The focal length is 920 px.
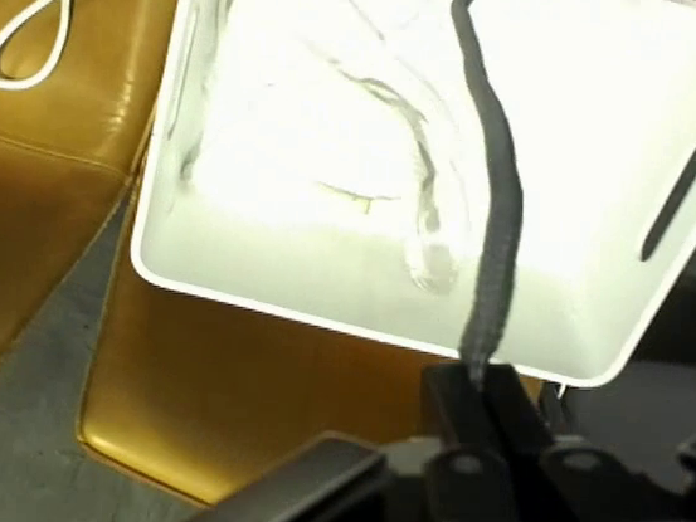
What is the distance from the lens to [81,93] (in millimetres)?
778

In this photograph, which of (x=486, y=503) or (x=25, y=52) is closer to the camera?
(x=486, y=503)

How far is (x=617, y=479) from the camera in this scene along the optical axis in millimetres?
124

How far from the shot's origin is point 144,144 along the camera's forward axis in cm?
79.3

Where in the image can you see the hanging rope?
(506,183)

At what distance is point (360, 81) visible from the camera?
2.450 feet

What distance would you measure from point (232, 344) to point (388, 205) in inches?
7.21

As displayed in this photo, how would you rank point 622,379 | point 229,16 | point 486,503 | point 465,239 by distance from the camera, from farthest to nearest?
point 622,379 → point 465,239 → point 229,16 → point 486,503

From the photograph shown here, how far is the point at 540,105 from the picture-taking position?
2.515ft

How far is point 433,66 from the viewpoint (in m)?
0.744

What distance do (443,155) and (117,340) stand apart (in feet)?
0.997

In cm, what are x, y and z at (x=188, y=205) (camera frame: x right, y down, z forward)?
(-13.2, -4.5, 76.4)

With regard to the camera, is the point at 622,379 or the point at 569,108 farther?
the point at 622,379

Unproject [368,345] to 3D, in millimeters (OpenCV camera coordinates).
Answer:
(17, 73, 790)

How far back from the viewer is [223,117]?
75.7 centimetres

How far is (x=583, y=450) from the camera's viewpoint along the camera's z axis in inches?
5.13

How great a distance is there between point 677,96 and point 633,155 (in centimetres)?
6.5

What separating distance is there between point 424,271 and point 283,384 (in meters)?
0.157
